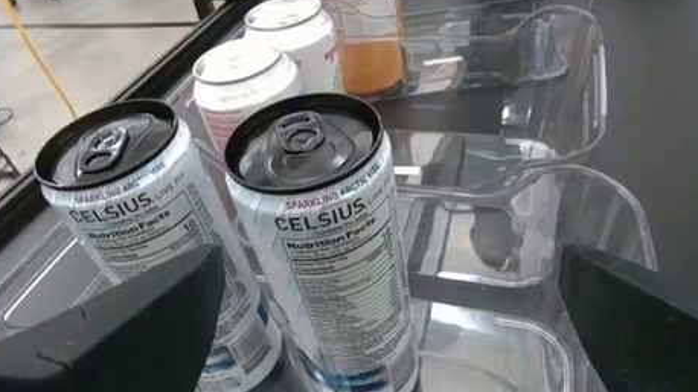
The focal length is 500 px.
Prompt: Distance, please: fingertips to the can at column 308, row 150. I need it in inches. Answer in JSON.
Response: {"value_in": 2.5}

